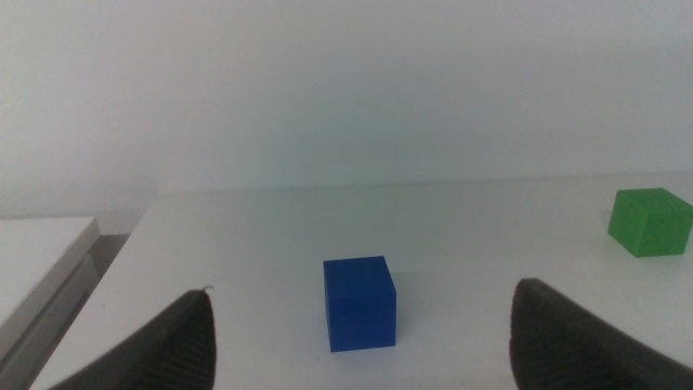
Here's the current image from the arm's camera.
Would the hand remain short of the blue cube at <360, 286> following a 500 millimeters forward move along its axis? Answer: No.
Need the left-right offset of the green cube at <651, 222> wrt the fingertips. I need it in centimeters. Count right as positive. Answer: +28.0
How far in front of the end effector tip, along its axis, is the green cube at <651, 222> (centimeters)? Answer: 31.2
